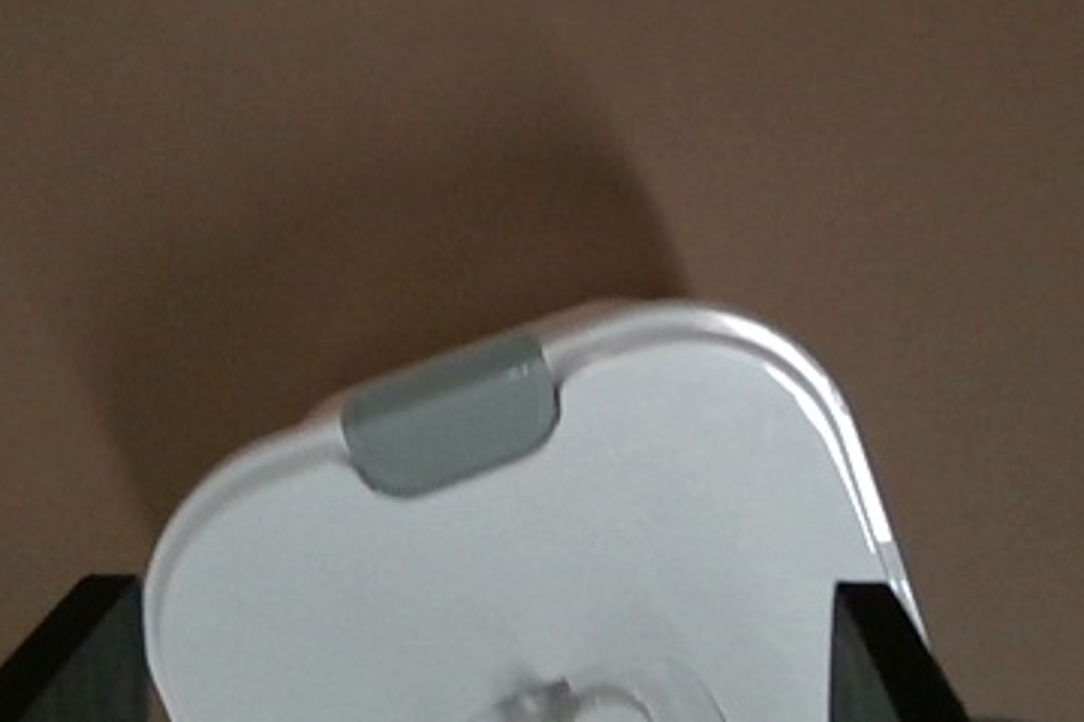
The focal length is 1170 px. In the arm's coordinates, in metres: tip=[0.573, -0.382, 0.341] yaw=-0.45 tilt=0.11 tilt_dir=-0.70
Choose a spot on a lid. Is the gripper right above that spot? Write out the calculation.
Lid: pixel (495, 624)
Going straight down, the gripper lands at: (455, 269)
Offset right in the image ≈ 0.009 m
Offset up in the image ≈ -0.091 m
Image right, in the arm's axes = (cos(yaw), sin(yaw)) = (cos(-0.45), sin(-0.45)) = (0.900, -0.435)
Image up, in the arm's axes = (-sin(yaw), cos(yaw)) = (0.435, 0.900)
Move = offset right * image right + offset up * image up = 0.009 * (0.900, -0.435) + (-0.091) * (0.435, 0.900) = (-0.031, -0.086) m
Goal = tip + move = (0.573, -0.382) + (-0.031, -0.086) = (0.542, -0.468) m
Length of the move = sqrt((-0.031)^2 + (-0.086)^2) = 0.091 m
Lined up (within 0.02 m)? 0.091 >= 0.02, so no
